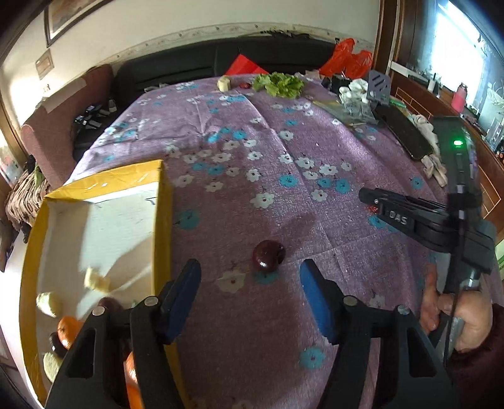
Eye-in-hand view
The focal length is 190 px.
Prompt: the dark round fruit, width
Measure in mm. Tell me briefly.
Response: About 28 millimeters.

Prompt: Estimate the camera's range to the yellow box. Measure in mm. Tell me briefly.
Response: 172 millimeters from the camera.

